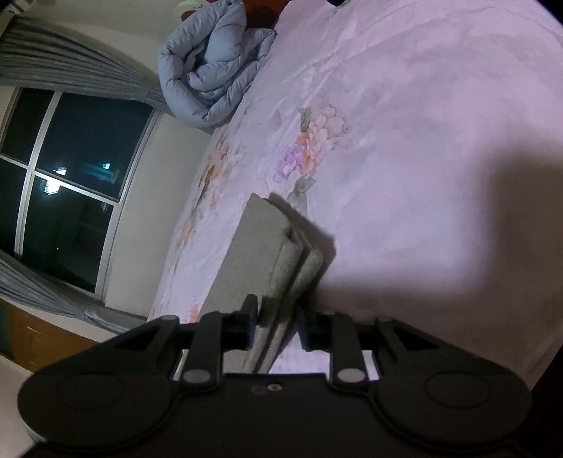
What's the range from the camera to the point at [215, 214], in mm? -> 469mm
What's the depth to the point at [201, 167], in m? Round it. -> 1.12m
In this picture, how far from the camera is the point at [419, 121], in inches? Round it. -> 5in
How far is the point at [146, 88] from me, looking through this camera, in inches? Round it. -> 54in
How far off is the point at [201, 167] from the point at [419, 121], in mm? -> 1125mm
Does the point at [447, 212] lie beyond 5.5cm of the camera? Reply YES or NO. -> YES
